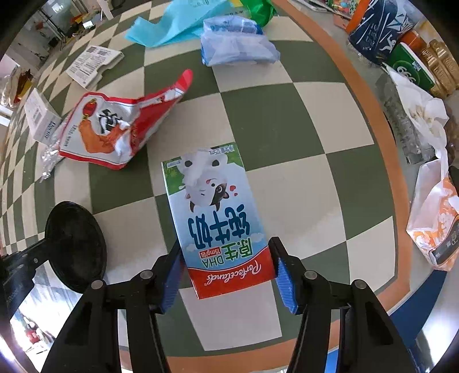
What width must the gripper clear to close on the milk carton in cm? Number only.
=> 4.8
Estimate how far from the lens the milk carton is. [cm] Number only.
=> 9.6
